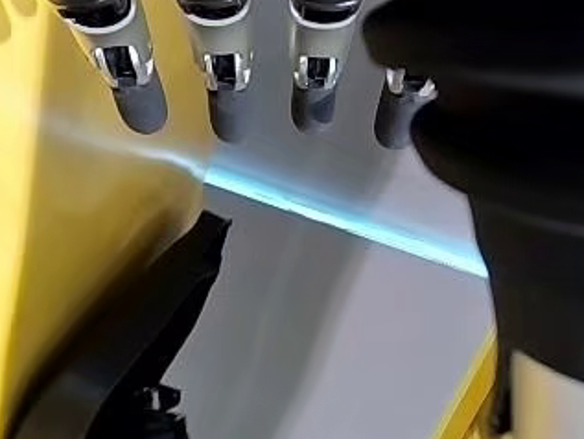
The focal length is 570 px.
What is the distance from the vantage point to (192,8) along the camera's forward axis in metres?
0.150

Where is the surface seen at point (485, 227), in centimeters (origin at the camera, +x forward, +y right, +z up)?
(6.7, 2.2, -0.1)

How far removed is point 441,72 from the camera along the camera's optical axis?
2.43 inches

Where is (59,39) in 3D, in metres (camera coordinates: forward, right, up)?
(0.250, -0.101, 0.077)

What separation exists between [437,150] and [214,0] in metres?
0.098

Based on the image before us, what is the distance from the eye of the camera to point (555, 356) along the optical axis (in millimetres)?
65

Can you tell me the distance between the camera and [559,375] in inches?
2.60

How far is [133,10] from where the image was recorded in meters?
0.139

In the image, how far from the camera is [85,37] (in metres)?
0.142

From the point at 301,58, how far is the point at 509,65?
0.408 ft

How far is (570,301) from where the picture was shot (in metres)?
0.061

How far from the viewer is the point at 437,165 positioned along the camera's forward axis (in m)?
0.068

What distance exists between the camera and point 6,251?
25.7cm

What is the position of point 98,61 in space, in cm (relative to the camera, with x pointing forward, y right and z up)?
(15.4, -5.2, 4.2)
